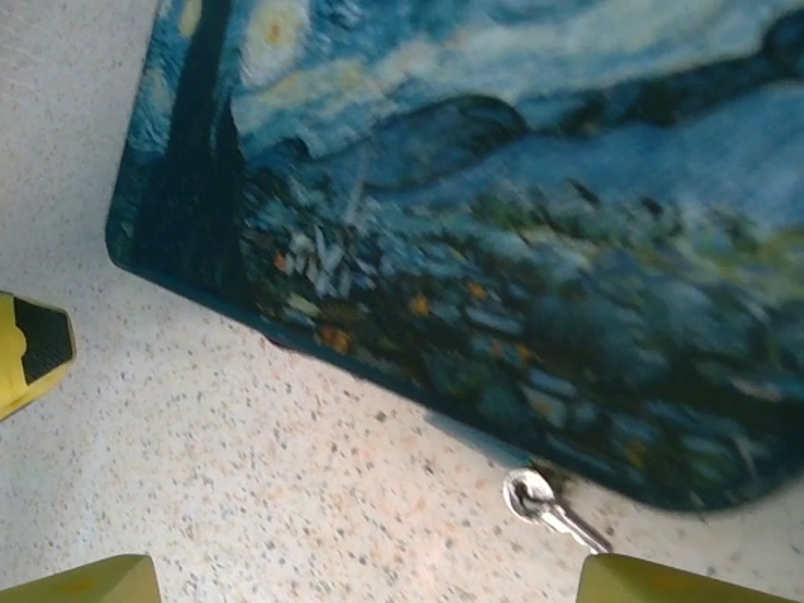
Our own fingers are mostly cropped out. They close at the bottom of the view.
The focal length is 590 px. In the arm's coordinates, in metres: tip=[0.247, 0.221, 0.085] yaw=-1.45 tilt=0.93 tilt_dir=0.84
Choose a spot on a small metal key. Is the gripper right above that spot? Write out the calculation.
Small metal key: at (531, 498)
Where the gripper would land: (562, 541)
Offset right in the picture ≈ -0.007 m
Offset up in the picture ≈ 0.010 m
Picture right, in the arm's axes = (cos(yaw), sin(yaw)) = (cos(-1.45), sin(-1.45)) = (0.121, -0.993)
Picture up, in the arm's axes = (-sin(yaw), cos(yaw)) = (0.993, 0.121)
Move = offset right × picture right + offset up × picture up = -0.007 × (0.121, -0.993) + 0.010 × (0.993, 0.121) = (0.009, 0.008) m
Goal = tip + move = (0.247, 0.221) + (0.009, 0.008) = (0.256, 0.229) m
Length of the move = √(0.009² + 0.008²) = 0.012 m
Lined up (within 0.02 m)? 0.012 < 0.02, so yes
